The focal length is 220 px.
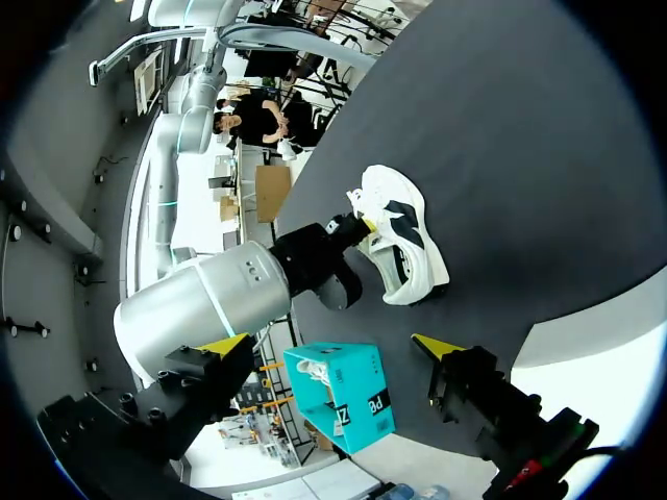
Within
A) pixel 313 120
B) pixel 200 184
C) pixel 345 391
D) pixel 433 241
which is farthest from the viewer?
pixel 200 184

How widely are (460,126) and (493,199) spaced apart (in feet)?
0.462

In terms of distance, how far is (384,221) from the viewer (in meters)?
0.361

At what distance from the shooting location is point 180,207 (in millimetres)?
3027

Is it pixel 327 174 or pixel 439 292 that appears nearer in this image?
pixel 439 292

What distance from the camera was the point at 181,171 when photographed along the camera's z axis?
3.169m

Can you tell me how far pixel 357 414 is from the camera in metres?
0.441

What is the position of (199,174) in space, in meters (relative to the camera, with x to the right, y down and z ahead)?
(-2.436, -1.495, 3.348)

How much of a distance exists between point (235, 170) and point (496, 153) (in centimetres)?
385.5

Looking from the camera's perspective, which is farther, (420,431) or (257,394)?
(257,394)

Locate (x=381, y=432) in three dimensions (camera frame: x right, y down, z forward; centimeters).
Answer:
(13.8, 48.6, 44.6)

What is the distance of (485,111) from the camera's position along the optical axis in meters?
0.233

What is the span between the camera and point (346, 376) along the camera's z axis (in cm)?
46.7

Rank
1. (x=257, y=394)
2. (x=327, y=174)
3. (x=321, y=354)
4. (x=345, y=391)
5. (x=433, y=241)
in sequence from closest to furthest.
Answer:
(x=433, y=241), (x=345, y=391), (x=321, y=354), (x=327, y=174), (x=257, y=394)

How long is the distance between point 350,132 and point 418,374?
2.100ft

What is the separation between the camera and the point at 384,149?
1.486 feet

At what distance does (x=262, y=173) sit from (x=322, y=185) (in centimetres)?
264.7

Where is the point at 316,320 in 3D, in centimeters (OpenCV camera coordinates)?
(-6.0, 26.0, 85.3)

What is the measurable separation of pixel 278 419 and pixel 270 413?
0.145 m

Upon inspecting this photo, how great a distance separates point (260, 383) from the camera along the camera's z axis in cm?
250.0

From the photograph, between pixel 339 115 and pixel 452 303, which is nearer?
pixel 452 303

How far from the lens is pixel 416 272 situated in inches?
12.90

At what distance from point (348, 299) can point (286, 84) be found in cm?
139.3
